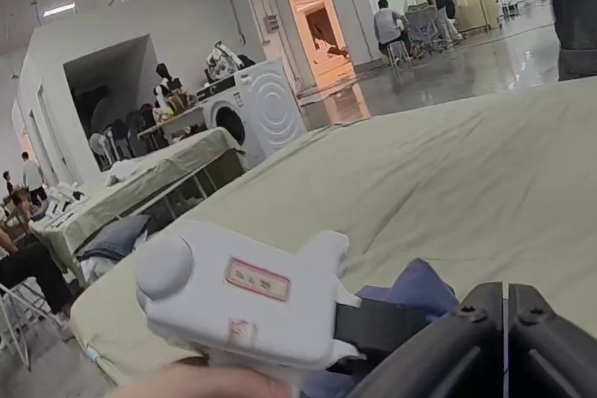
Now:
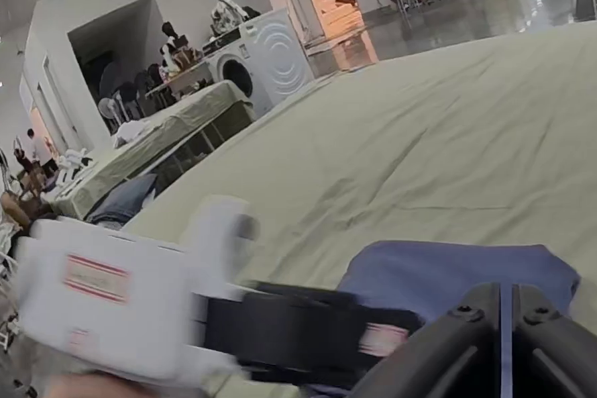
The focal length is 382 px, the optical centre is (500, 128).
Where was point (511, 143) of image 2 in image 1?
[497, 199]
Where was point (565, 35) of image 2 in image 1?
[550, 93]
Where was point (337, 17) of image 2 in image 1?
[329, 69]
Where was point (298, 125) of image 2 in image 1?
[293, 176]
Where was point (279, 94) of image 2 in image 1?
[271, 144]
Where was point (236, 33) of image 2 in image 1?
[231, 81]
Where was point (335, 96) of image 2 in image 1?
[328, 149]
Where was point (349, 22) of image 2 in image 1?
[340, 74]
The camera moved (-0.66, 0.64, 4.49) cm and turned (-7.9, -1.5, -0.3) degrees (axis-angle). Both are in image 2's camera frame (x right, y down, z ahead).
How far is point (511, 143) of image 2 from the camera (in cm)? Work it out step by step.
Same point in image 1: (497, 199)
Lens distortion: small
With the camera's turn undone = (497, 199) rotated by (7.9, 1.5, 0.3) degrees = (507, 146)
Disparity in x = 507 - 511 = -4 px, too small to triangulate
Depth by eye ≈ 54.3 cm
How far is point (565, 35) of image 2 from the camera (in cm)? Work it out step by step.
Same point in image 1: (550, 93)
Lens distortion: small
With the camera's turn undone = (550, 93) rotated by (7.9, 1.5, 0.3) degrees = (562, 39)
Disparity in y = 39 - 35 = 4 px, too small to triangulate
Depth by eye ≈ 99.3 cm
